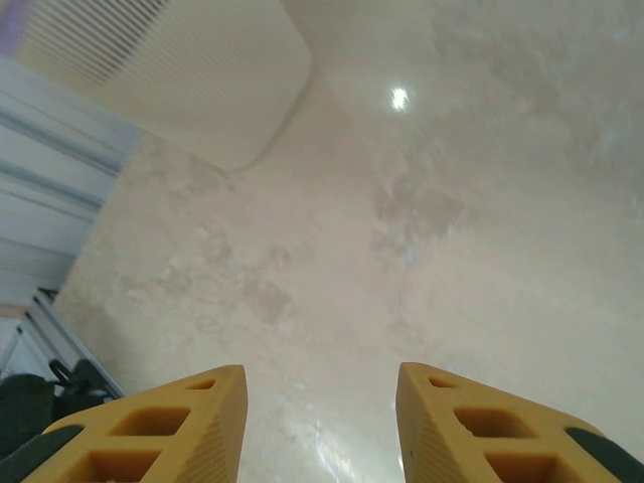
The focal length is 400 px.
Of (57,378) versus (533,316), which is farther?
(57,378)

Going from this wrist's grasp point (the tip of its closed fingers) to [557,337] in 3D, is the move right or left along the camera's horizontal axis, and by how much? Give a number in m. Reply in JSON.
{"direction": "right", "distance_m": 0.178}

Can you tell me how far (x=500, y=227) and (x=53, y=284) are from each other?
0.76 metres

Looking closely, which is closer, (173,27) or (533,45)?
(173,27)

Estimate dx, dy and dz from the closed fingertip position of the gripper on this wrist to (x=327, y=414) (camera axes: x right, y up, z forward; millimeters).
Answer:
(7, -129, 273)

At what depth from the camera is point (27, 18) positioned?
11.16 inches

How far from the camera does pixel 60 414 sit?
44.3 cm

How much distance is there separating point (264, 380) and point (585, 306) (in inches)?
11.73

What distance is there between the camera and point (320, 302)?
405 millimetres

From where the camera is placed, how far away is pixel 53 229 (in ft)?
2.27

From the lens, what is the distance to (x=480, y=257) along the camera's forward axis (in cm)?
33.9

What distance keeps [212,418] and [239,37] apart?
40.7 cm

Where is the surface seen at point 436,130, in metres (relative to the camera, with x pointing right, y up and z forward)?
(0.116, 0.109, 0.395)

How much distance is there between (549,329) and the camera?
0.30m

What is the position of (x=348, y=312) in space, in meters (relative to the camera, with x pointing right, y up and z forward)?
(0.028, -0.071, 0.386)

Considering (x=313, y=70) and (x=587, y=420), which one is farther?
(x=313, y=70)

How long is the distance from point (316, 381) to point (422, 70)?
1.116 feet

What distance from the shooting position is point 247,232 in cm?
48.5

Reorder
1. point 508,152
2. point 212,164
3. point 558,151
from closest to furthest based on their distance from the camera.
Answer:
point 558,151
point 508,152
point 212,164

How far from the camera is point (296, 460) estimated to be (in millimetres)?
369

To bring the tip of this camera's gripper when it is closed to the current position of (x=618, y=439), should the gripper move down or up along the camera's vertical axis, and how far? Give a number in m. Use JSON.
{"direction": "down", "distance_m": 0.099}

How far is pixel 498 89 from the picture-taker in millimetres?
374

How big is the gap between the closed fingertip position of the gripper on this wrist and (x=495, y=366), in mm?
264

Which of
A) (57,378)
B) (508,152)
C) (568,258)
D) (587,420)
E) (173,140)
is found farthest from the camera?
(57,378)

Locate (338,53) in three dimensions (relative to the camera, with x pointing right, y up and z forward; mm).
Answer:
(24, 232, 494)

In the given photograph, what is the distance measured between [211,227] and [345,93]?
0.24 m

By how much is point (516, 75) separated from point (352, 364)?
1.019 ft
